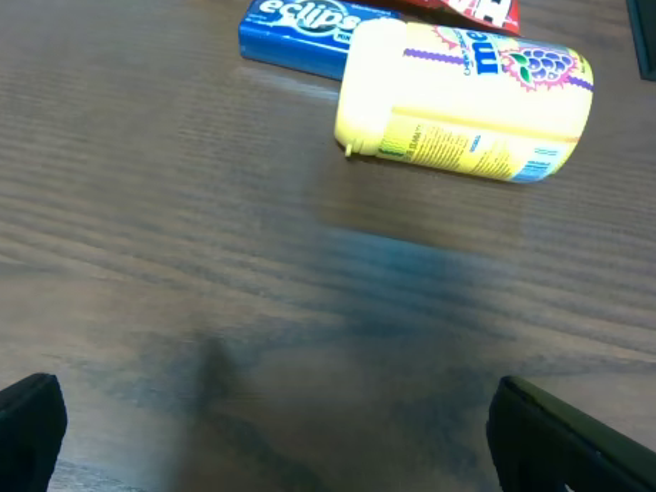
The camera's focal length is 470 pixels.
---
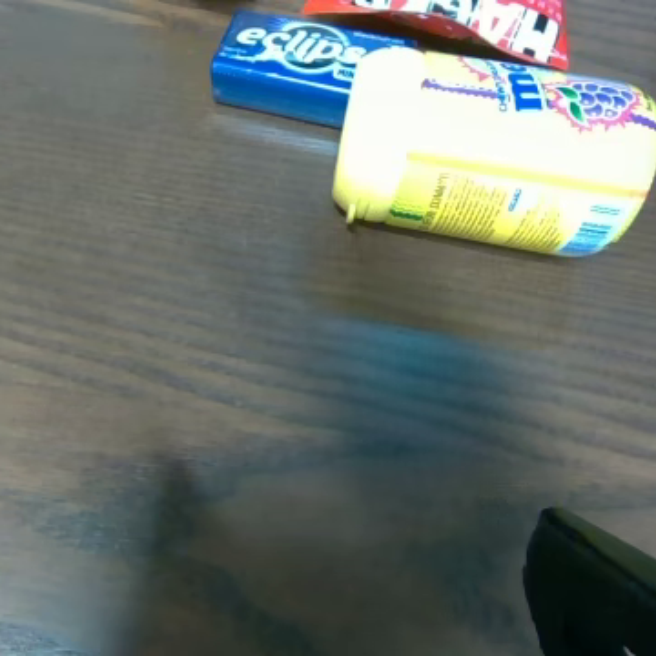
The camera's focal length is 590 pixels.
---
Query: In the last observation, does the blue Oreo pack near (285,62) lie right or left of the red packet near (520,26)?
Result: left
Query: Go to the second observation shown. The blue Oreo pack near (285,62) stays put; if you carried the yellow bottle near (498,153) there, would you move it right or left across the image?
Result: left
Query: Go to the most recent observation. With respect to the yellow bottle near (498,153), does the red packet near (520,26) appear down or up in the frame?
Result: up
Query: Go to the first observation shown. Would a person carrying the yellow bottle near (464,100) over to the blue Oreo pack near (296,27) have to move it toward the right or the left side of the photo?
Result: left
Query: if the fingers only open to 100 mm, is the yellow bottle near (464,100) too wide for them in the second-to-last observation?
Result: no
